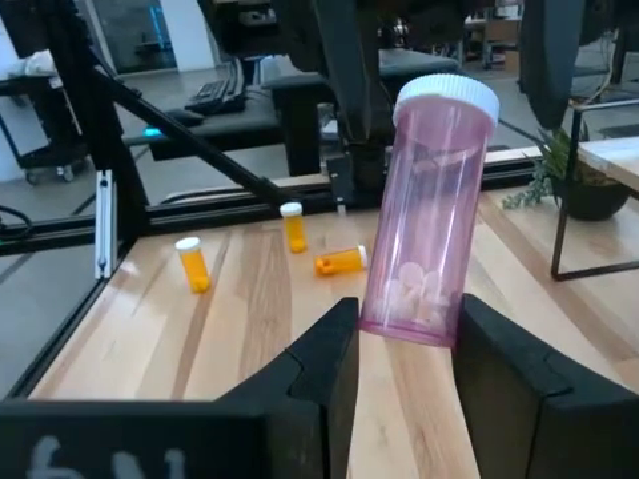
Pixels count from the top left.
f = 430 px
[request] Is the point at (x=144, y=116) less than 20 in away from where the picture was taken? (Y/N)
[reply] N
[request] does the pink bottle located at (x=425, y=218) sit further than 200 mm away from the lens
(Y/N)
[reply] N
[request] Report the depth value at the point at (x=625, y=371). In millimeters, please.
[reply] 320 mm
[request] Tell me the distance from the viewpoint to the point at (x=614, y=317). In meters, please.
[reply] 0.376 m
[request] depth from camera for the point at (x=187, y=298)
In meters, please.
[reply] 0.511 m
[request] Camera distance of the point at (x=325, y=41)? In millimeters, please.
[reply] 123 mm
